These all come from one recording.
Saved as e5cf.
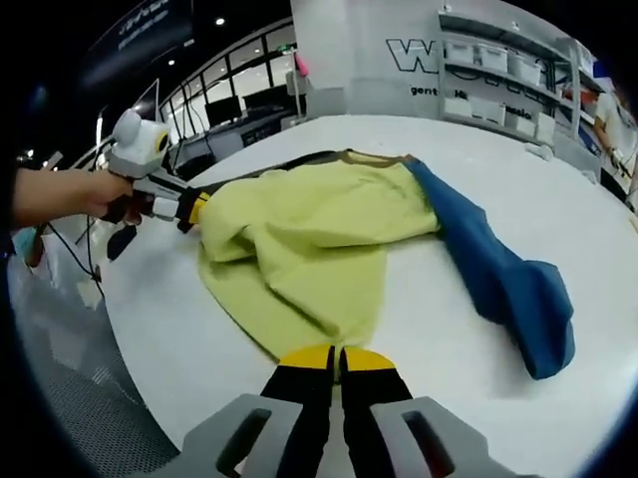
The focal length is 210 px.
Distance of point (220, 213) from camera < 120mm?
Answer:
no
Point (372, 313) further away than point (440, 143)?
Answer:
no
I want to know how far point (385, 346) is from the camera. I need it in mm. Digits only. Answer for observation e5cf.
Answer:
123
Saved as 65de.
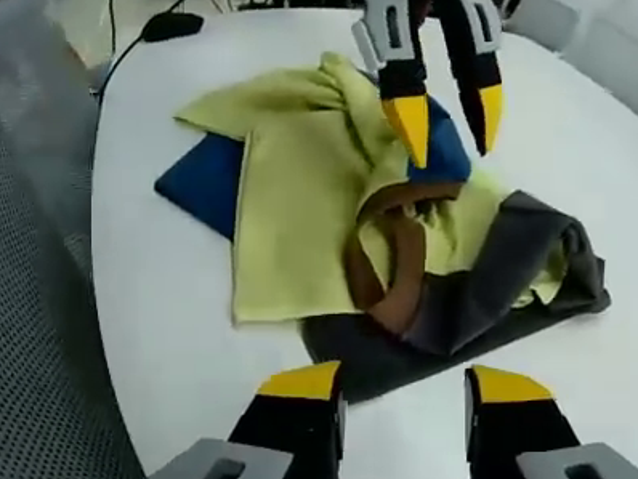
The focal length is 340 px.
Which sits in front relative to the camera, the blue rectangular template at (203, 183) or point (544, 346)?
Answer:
point (544, 346)
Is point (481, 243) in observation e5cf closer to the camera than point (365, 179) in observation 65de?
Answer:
yes
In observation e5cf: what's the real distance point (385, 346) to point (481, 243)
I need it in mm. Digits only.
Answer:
115
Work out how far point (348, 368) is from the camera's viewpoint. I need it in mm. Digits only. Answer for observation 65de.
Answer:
159
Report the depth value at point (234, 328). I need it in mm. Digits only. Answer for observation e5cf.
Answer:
144
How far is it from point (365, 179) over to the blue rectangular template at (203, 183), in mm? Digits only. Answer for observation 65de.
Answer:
118
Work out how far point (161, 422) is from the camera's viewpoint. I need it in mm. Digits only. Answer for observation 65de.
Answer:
135
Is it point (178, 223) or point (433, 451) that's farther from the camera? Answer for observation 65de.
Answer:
point (178, 223)
